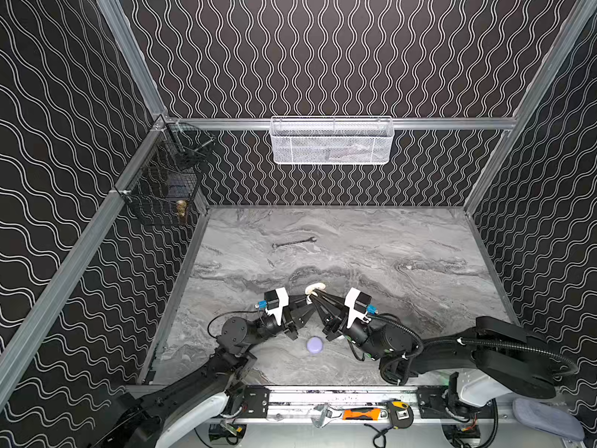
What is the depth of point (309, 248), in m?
1.091
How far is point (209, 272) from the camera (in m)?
1.027
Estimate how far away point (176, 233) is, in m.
1.058
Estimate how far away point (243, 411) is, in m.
0.746
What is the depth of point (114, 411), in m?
0.441
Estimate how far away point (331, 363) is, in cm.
83.3
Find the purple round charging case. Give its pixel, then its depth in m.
(315, 345), 0.845 m
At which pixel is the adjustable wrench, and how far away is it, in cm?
(319, 414), 73.7 cm
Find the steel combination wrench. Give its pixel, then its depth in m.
(310, 238), 1.118 m
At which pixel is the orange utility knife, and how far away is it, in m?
(375, 414), 0.734 m
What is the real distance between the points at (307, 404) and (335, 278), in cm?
40.5
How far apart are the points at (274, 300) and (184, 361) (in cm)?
46.4
